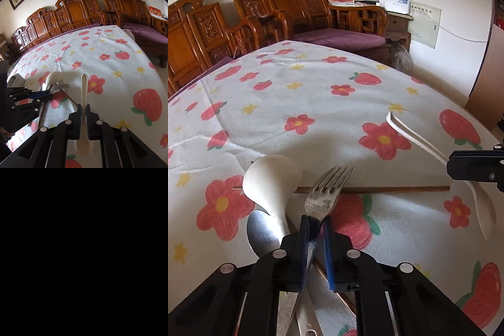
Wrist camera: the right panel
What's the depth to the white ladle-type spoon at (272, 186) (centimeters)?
The camera sees the white ladle-type spoon at (272, 186) at a depth of 12.3 cm.

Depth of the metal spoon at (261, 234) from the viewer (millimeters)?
The z-distance from the camera to the metal spoon at (261, 234) is 111 mm.

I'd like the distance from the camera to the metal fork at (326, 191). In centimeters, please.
Seen from the camera, the metal fork at (326, 191) lies at a depth of 13.2 cm.

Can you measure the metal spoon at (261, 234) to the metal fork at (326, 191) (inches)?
Straight-line distance, the metal spoon at (261, 234) to the metal fork at (326, 191): 2.4 in.

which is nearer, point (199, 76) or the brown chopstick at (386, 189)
Of point (199, 76) and the brown chopstick at (386, 189), the lower depth value goes to the brown chopstick at (386, 189).

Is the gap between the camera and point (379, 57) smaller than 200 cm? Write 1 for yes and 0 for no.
1

